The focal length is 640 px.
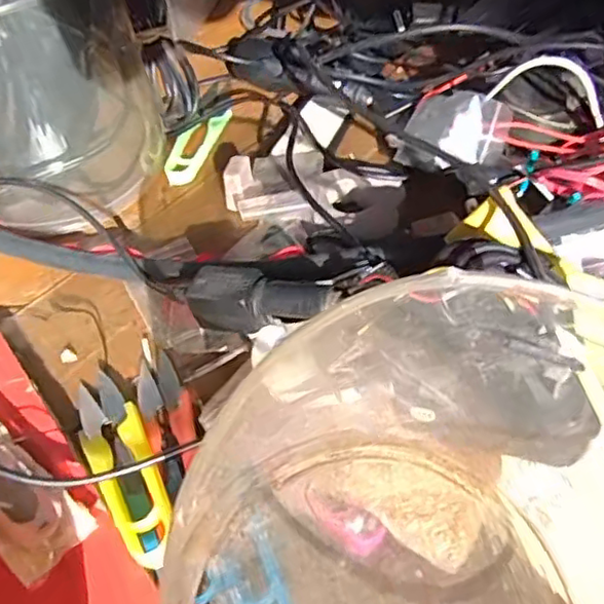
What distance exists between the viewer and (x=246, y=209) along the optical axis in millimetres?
327

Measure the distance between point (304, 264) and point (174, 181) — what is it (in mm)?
117

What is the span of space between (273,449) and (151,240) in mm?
148

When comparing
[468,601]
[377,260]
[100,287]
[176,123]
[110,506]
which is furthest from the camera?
[176,123]

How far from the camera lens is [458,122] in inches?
13.21

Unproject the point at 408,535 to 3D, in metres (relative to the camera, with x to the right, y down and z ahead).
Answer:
(0.038, 0.083, 0.228)

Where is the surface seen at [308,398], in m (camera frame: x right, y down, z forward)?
(0.003, 0.038, 0.254)

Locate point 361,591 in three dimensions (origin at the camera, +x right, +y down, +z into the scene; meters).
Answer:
(0.020, 0.097, 0.215)

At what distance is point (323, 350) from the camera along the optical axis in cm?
25.6

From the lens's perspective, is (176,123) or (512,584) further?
(176,123)

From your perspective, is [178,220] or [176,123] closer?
[178,220]

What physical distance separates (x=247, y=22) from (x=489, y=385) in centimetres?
33.8

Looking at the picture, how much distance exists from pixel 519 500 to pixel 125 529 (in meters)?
0.150

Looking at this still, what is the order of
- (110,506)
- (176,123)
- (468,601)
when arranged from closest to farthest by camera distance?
(468,601) < (110,506) < (176,123)

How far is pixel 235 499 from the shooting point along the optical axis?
0.238m

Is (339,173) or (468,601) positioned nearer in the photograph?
(468,601)

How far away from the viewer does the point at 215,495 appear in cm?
23.9

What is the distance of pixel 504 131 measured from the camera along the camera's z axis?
1.077ft

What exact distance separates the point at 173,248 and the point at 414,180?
135mm

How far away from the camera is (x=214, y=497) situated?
239 millimetres

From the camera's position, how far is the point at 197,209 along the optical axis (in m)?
0.357

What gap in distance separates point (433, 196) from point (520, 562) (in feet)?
0.629

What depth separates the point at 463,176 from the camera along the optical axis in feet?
1.116
